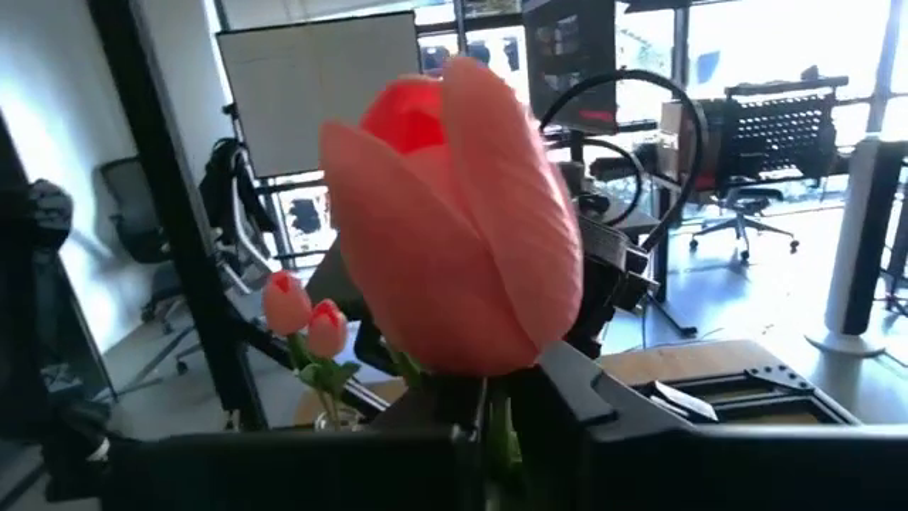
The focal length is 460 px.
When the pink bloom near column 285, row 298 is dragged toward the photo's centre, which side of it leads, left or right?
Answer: right
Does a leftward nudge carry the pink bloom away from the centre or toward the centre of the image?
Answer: away from the centre
